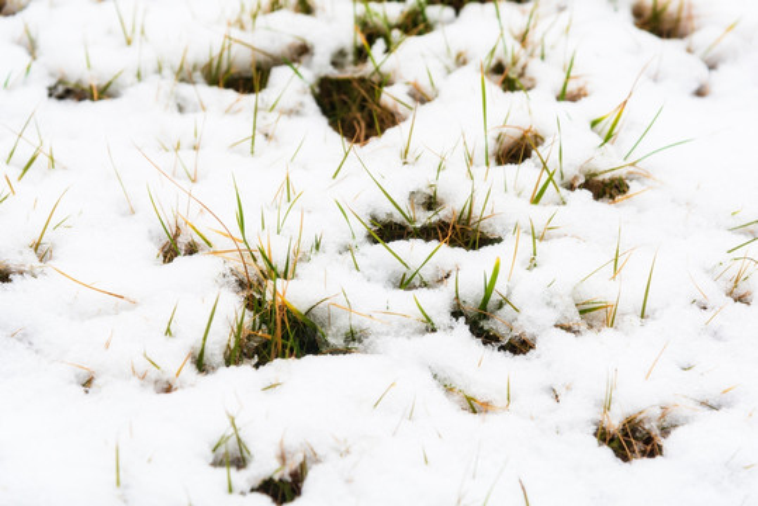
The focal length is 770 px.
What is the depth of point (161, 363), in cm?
60.5
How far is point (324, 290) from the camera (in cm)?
65.6
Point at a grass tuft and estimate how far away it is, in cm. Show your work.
Position in the image: (355, 107)
Opposite edges: (317, 83), (387, 128)
Size in pixels = sqrt((387 - 317)^2 + (128 - 83)^2) = 83 px
True size: about 9.3 cm
Distance from the camera = focal length * true size / size in pixels = 770 * 9.3 / 83 = 86.3 cm
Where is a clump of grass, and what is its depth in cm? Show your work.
Position in the image: (438, 231)
Opposite edges: (373, 229), (501, 238)
Size in pixels = sqrt((501 - 373)^2 + (238 - 229)^2) = 128 px
True size: about 12.1 cm
Distance from the camera = focal length * true size / size in pixels = 770 * 12.1 / 128 = 72.8 cm
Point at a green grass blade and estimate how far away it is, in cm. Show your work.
Position in the image: (206, 339)
Opposite edges: (198, 370), (218, 294)
Size in pixels = sqrt((218 - 198)^2 + (370 - 294)^2) = 79 px
True size: about 6.3 cm
Distance from the camera = focal length * true size / size in pixels = 770 * 6.3 / 79 = 61.4 cm
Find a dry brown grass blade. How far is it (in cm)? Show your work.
Position in the image: (90, 286)
Opposite edges: (45, 266), (135, 302)
Size in pixels = sqrt((135 - 45)^2 + (302 - 266)^2) = 97 px
True size: about 8.0 cm
Distance from the camera = focal length * true size / size in pixels = 770 * 8.0 / 97 = 63.5 cm
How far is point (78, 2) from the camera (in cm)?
91.6
